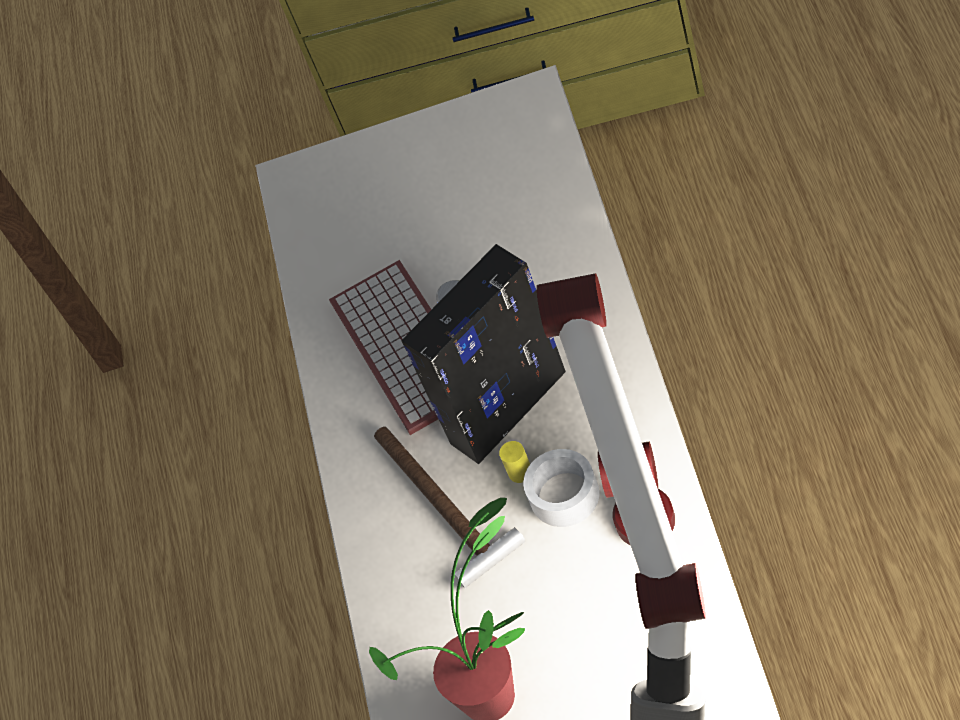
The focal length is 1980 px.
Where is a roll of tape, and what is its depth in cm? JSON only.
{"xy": [553, 468], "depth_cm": 287.6}
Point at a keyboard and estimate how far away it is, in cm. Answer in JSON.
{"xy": [380, 334], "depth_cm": 308.6}
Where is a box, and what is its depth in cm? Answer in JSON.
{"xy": [485, 353], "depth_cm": 279.5}
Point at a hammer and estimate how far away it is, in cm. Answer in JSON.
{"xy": [450, 512], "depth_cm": 287.0}
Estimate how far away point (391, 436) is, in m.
2.97
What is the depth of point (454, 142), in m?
3.29
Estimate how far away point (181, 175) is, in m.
4.49
